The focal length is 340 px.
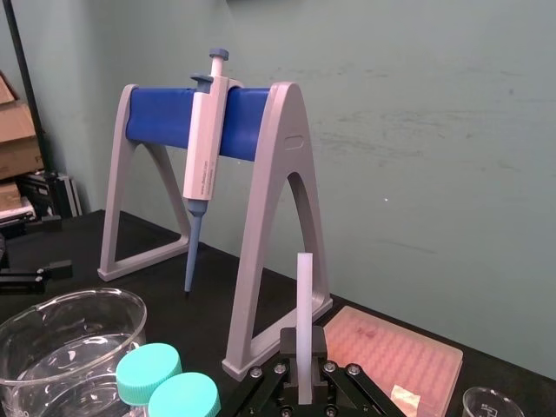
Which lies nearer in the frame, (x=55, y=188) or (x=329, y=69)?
(x=329, y=69)

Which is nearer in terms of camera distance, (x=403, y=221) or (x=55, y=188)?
(x=403, y=221)

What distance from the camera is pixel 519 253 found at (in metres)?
0.561

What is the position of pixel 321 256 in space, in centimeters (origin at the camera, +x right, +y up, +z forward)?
(4.6, -5.0, 39.8)

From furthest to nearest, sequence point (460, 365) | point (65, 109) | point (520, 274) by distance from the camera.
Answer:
point (65, 109), point (520, 274), point (460, 365)

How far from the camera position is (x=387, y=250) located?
27.74 inches

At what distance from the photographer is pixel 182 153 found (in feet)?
3.329

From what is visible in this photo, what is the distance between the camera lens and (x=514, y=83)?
50.4 centimetres

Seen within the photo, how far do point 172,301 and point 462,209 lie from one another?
0.499m

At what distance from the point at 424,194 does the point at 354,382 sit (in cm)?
55.2

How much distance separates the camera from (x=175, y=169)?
1048 mm

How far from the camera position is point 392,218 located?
0.678 meters

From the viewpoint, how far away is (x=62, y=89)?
1.373 m

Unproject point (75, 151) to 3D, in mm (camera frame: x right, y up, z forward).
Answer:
(-890, 269, 1464)

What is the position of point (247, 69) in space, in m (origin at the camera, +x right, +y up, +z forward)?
(-0.080, 0.337, 0.792)

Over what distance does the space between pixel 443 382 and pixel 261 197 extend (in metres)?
0.211

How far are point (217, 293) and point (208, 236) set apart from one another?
0.587 metres

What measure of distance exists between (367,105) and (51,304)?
0.584m

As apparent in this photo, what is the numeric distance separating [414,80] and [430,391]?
0.502 meters

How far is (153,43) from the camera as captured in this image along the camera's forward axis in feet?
3.170

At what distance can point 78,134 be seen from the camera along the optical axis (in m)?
1.397

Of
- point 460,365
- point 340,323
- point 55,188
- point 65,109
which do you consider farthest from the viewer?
point 65,109

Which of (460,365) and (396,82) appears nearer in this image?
(460,365)
